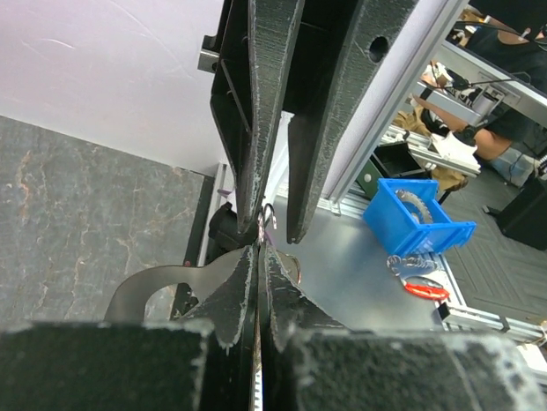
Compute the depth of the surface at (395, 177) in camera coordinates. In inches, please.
about 38.8 in
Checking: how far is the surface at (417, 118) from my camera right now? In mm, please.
about 1420 mm
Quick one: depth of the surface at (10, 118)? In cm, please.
about 75.5 cm
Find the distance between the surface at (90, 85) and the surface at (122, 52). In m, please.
about 0.107 m
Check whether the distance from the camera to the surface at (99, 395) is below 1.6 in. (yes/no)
yes
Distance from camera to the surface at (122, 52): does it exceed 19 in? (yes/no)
yes
